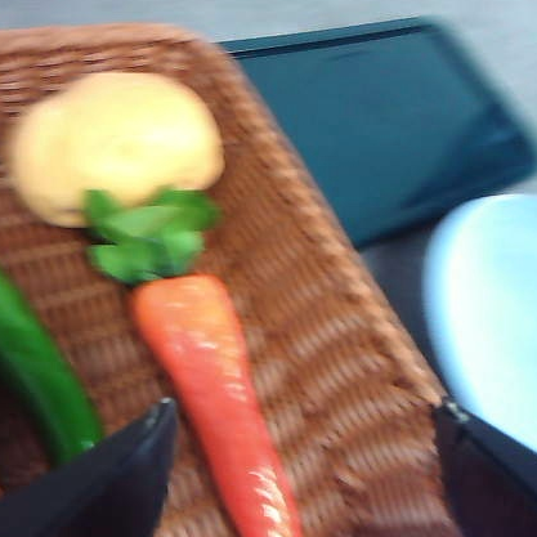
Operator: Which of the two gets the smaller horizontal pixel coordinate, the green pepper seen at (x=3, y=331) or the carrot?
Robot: the green pepper
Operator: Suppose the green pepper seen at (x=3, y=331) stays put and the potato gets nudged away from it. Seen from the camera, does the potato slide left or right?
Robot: right
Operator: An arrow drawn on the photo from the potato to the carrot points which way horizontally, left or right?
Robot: right
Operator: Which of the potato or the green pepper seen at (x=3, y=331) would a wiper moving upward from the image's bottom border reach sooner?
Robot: the green pepper
